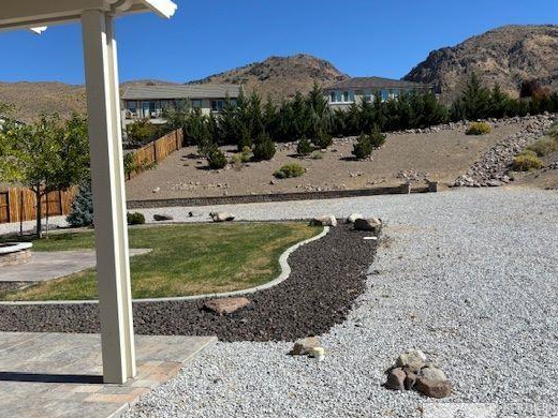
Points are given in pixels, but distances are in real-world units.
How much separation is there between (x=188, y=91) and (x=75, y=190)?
42615 millimetres

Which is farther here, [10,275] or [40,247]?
[40,247]

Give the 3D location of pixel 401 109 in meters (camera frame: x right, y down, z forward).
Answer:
(8.95, -7.23, 37.69)

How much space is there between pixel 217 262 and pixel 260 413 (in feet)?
20.1

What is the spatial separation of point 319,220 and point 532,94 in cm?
4666

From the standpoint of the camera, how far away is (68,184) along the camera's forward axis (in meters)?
15.2

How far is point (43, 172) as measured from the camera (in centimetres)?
1411

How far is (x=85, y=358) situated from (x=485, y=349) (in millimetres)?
3649

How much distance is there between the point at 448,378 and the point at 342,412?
1.02 m

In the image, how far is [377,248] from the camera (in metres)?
10.8

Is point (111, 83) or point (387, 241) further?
point (387, 241)

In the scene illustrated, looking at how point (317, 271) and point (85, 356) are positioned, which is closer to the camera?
point (85, 356)

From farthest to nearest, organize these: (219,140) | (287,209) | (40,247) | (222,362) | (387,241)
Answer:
1. (219,140)
2. (287,209)
3. (40,247)
4. (387,241)
5. (222,362)

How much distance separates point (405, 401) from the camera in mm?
3754

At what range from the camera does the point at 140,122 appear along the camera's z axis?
46102 millimetres

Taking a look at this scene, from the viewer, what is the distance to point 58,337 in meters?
5.48

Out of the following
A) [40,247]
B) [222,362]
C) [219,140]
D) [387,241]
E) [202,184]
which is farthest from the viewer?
[219,140]

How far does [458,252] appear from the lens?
9774mm

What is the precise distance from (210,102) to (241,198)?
43.1 meters

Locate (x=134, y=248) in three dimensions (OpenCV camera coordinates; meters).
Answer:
(-3.37, 0.91, 12.21)

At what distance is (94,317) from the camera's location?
6262mm

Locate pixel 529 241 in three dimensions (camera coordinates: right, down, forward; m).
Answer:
(5.11, 0.67, 10.53)

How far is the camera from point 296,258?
9686 millimetres
